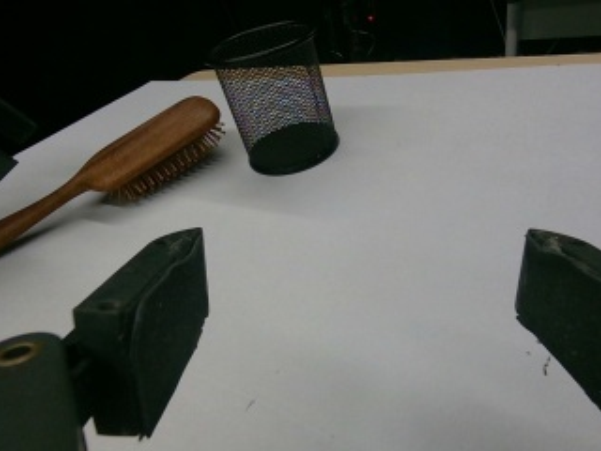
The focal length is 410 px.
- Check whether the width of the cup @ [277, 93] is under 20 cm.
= yes
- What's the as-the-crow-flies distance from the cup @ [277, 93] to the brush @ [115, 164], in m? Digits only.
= 0.153
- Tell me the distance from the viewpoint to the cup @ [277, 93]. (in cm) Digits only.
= 29.7
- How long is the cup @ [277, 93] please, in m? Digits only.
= 0.124
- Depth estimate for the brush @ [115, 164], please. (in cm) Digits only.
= 33.9
